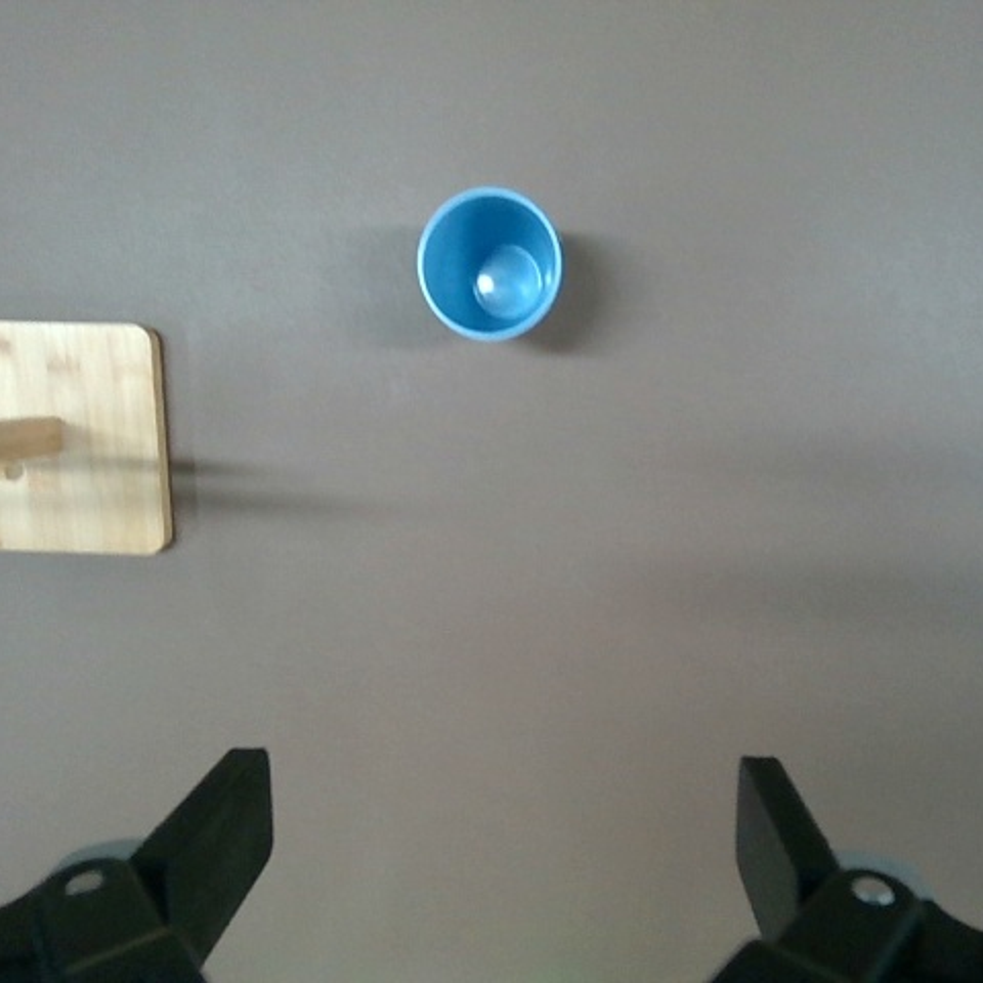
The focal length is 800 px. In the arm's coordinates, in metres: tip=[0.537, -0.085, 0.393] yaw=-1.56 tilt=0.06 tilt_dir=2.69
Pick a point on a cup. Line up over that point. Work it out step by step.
Cup: pixel (488, 250)
Spot straight below the gripper: (555, 509)
Offset right in the image ≈ -0.039 m
Offset up in the image ≈ 0.175 m
Image right, in the arm's axes = (cos(yaw), sin(yaw)) = (cos(-1.56), sin(-1.56)) = (0.011, -1.000)
Image up, in the arm's axes = (-sin(yaw), cos(yaw)) = (1.000, 0.011)
Move = offset right · image right + offset up · image up = -0.039 · (0.011, -1.000) + 0.175 · (1.000, 0.011) = (0.175, 0.041) m
New position = tip + move = (0.537, -0.085) + (0.175, 0.041) = (0.712, -0.044) m
Length of the move = √(0.175² + 0.041²) = 0.180 m
Already lined up (within 0.02 m)? 0.180 ≥ 0.02, so no
